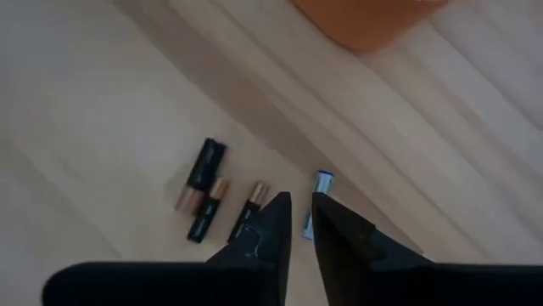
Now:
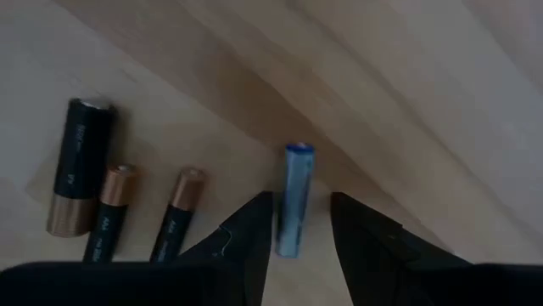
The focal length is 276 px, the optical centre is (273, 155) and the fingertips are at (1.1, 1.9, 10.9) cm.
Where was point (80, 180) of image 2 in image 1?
[203, 180]
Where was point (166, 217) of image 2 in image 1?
[245, 208]
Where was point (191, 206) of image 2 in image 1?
[260, 202]
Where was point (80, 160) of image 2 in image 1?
[206, 168]
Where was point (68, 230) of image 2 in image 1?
[188, 210]
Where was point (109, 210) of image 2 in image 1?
[212, 201]
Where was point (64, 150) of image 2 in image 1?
[199, 161]
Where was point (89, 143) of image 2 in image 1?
[213, 159]
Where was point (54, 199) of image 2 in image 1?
[185, 189]
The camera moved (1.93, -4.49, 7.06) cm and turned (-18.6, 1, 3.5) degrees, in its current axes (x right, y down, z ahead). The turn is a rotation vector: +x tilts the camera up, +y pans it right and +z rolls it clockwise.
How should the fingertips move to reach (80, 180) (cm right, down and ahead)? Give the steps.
Same point in image 1: (203, 180)
Lens distortion: small
Corrected for the turn = (203, 180) rotated by (18.6, -1, -3.5) degrees = (195, 94)
Parallax in x = 195 - 80 = 115 px
Pixels from centre = 195 - 273 = -78 px
Depth = (focal length * move right - pixels from centre * move ahead) / parallax = (276 * 1.93 - (-78) * 7.06) / 115 = (532.68 - (-550.68)) / 115 = 1083.36 / 115 = 9.4 cm
Right of the camera = (x - centre x) * depth / focal length = (80 - 273) * 9.4 / 276 = -6.6 cm
Down from the camera = (y - centre y) * depth / focal length = (180 - 155) * 9.4 / 276 = 0.9 cm
From the fingertips = (right, down, depth) - fingertips = (-6.6, 0.9, 9.4) - (1.1, 1.9, 10.9) = (-7.7, -1.0, -1.5) cm
Is that point where the fingertips would close? no
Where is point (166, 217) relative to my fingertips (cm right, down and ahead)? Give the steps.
Same point in image 1: (245, 208)
Lens distortion: small
Corrected for the turn = (245, 208) rotated by (18.6, -1, -3.5) degrees = (241, 119)
Parallax in y = 119 - 217 = -98 px
Pixels from centre = 119 - 155 = -36 px
Depth = (focal length * move down - pixels from centre * move ahead) / parallax = (276 * (-4.49) - (-36) * 7.06) / (-98) = (-1239.24 - (-254.16)) / (-98) = -985.08 / (-98) = 10.1 cm
Right of the camera = (x - centre x) * depth / focal length = (166 - 273) * 10.1 / 276 = -3.9 cm
Down from the camera = (y - centre y) * depth / focal length = (217 - 155) * 10.1 / 276 = 2.3 cm
From the fingertips = (right, down, depth) - fingertips = (-3.9, 2.3, 10.1) - (1.1, 1.9, 10.9) = (-5.0, 0.4, -0.8) cm
Is that point where the fingertips would close? maybe
